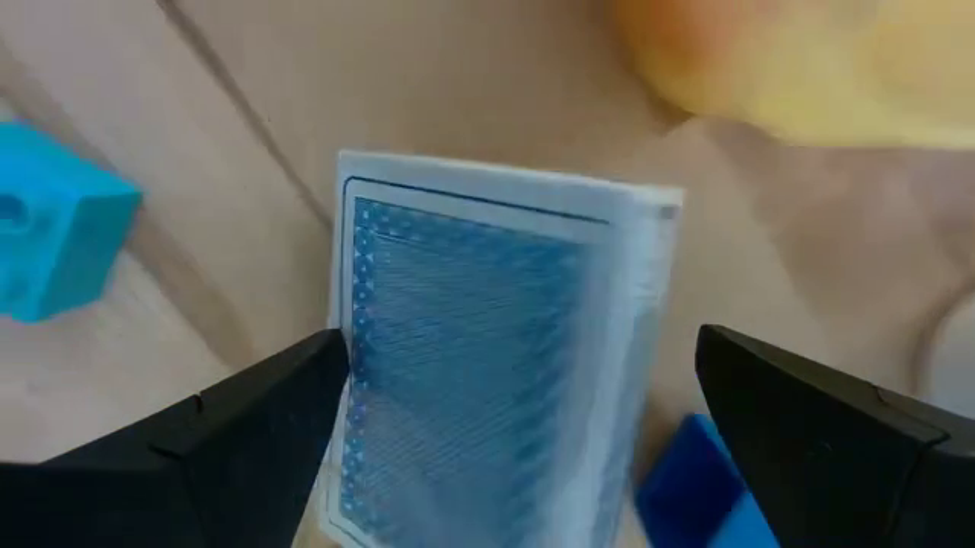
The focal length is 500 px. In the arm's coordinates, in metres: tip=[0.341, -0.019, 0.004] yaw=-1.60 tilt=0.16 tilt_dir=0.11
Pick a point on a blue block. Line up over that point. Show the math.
Blue block: at (69, 204)
Spot straight below the gripper: (534, 355)
Gap right in the image ≈ -0.093 m
Gap up in the image ≈ 0.033 m
Image right, in the arm's axes = (cos(yaw), sin(yaw)) = (cos(-1.60), sin(-1.60)) = (-0.029, -1.000)
Image up, in the arm's axes = (-sin(yaw), cos(yaw)) = (1.000, -0.029)
Move = gap right · image right + gap up · image up = -0.093 · (-0.029, -1.000) + 0.033 · (1.000, -0.029) = (0.036, 0.092) m
Target = tip + move = (0.341, -0.019) + (0.036, 0.092) = (0.377, 0.073) m
Length of the move = √(0.036² + 0.092²) = 0.099 m
Lined up already (within 0.02 m)? 0.099 ≥ 0.02, so no
